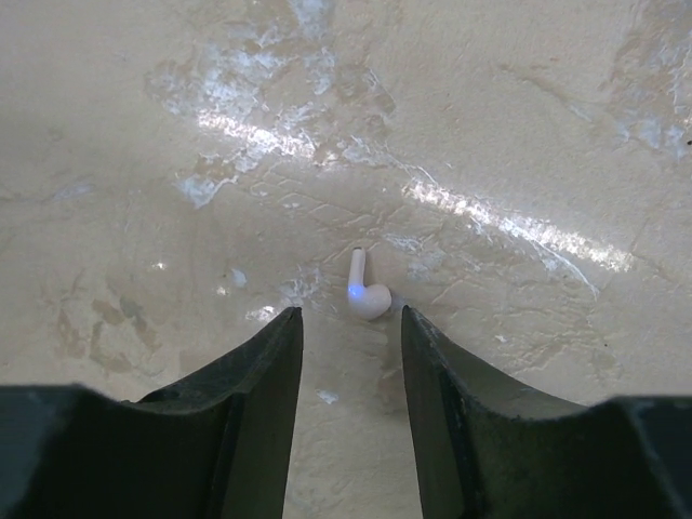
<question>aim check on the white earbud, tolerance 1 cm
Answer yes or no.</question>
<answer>No</answer>
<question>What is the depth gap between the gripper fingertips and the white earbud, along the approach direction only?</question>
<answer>2.3 cm</answer>
